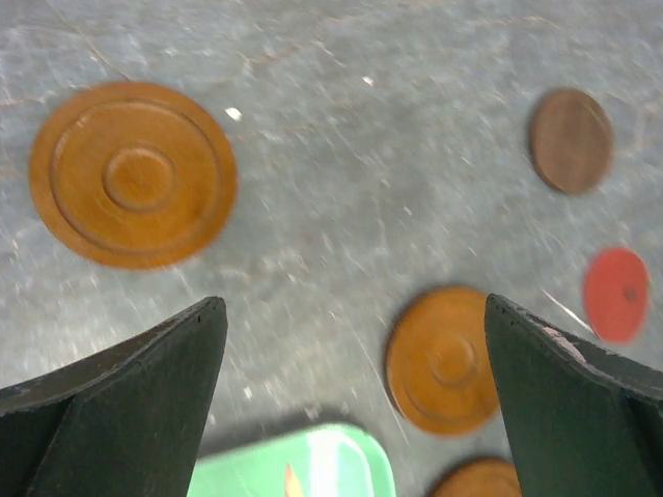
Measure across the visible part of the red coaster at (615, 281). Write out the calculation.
True span ≈ 8.4 cm
Edge pixels: (615, 247), (615, 341)
Span in pixels = 341 - 247 = 94 px
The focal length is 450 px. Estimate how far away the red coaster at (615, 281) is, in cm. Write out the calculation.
Depth = focal length · true span / span in pixels = 450 · 8.4 / 94 = 40.2 cm
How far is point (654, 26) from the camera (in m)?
0.421
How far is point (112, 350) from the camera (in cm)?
9.7
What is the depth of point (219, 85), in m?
0.283
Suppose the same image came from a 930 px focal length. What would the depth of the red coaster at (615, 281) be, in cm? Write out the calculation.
Depth = focal length · true span / span in pixels = 930 · 8.4 / 94 = 83.1 cm
